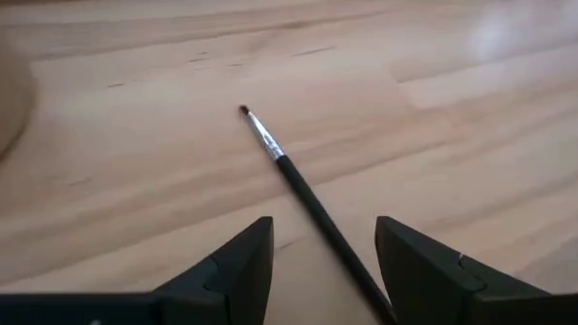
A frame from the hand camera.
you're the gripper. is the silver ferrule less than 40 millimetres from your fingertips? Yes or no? no
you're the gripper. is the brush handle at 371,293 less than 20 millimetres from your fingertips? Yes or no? no
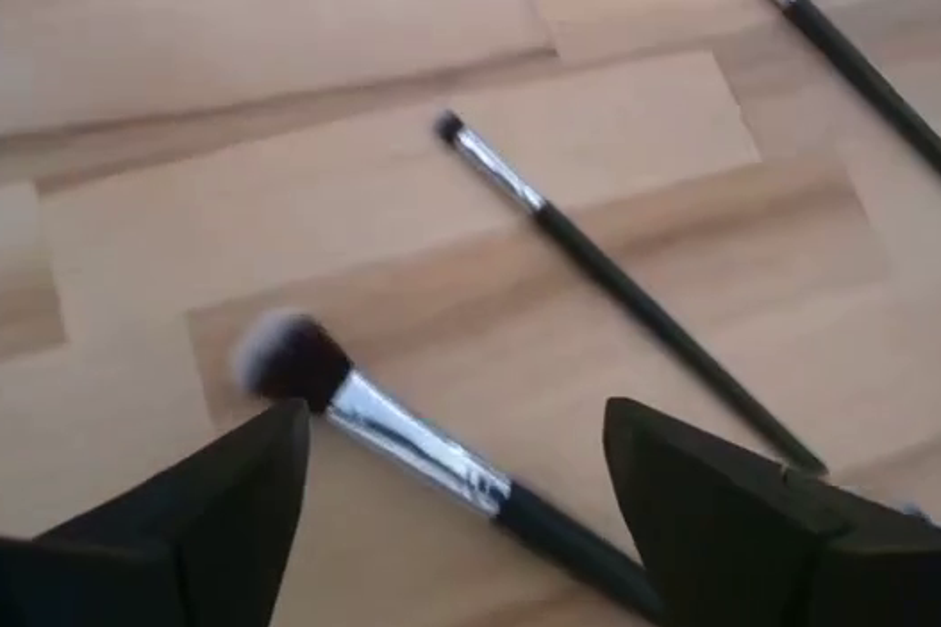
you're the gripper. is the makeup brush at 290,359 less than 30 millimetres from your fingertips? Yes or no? no
